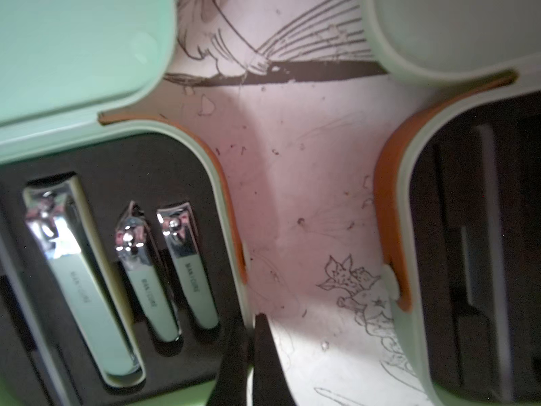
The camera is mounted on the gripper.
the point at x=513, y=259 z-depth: 3.2 in.
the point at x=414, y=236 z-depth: 3.1 in.
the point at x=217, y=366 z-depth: 3.8 in.
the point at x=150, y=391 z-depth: 3.7 in.
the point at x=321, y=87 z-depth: 3.5 in.
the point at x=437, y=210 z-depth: 3.1 in.
